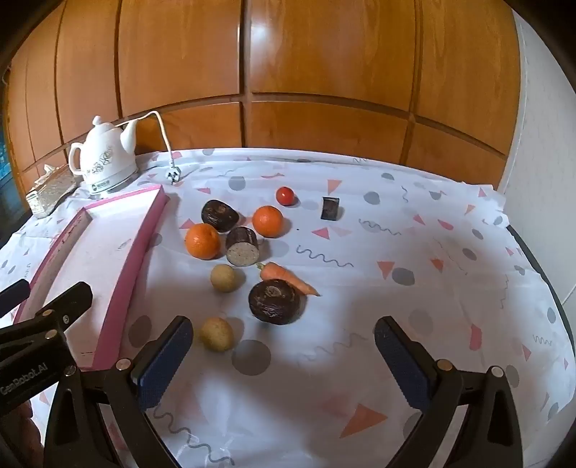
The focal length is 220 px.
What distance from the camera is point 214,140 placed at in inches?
19.01

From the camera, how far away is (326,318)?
0.625ft

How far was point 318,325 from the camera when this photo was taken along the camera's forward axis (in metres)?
0.185

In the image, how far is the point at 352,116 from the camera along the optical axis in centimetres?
41.4

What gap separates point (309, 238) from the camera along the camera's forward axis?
0.284 meters

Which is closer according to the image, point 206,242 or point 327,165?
point 206,242

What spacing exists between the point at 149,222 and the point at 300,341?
0.776ft

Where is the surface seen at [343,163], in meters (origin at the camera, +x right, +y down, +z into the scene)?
(0.138, -0.198, 0.461)

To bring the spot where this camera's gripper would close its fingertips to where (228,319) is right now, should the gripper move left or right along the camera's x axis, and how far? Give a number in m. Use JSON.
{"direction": "left", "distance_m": 0.048}

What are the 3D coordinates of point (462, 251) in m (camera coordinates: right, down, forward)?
(0.291, 0.000, 0.271)

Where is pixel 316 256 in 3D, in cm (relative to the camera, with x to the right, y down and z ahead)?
(4.0, 0.6, 25.7)

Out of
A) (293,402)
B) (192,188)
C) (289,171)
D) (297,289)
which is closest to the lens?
(293,402)

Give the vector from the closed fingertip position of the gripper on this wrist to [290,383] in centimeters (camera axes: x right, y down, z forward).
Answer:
(0.5, 6.1, 1.4)

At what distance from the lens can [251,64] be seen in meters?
0.352

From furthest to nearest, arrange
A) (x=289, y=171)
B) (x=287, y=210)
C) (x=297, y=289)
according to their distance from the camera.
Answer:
1. (x=289, y=171)
2. (x=287, y=210)
3. (x=297, y=289)

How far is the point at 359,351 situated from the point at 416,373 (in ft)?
0.363

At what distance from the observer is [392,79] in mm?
333

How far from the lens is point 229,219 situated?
278 mm

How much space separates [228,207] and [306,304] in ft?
0.551

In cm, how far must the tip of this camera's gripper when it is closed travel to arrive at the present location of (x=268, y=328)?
6.1

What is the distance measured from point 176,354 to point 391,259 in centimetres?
25.4

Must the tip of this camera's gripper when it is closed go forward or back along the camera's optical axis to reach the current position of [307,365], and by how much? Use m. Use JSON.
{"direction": "forward", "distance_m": 0.026}

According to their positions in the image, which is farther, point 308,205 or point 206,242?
point 308,205

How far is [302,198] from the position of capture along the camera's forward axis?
0.359 m

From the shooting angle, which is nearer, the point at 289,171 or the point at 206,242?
the point at 206,242

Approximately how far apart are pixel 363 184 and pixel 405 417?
13.50 inches

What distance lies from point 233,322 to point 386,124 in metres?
0.507
